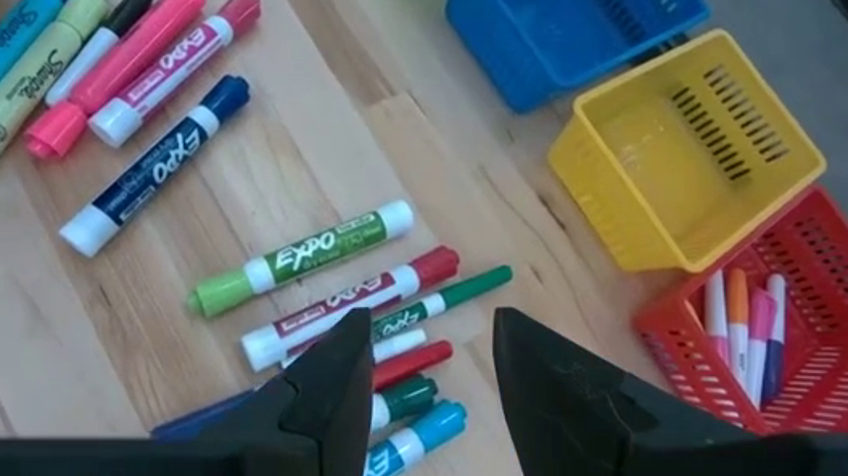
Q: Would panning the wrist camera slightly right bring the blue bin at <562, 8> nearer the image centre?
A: yes
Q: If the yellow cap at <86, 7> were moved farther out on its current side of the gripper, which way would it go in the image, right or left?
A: left
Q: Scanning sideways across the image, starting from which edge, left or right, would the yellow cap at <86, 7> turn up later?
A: right
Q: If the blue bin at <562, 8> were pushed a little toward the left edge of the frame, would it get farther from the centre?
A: no
